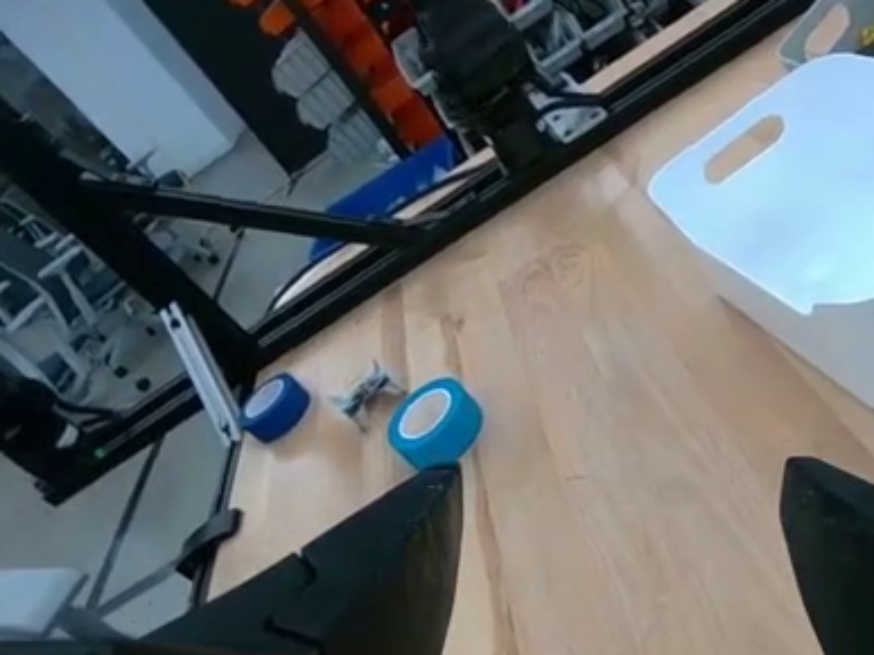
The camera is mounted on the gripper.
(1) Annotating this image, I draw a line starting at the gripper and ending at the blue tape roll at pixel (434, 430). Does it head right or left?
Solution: Left.
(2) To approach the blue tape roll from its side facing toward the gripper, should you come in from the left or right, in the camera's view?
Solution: Right.
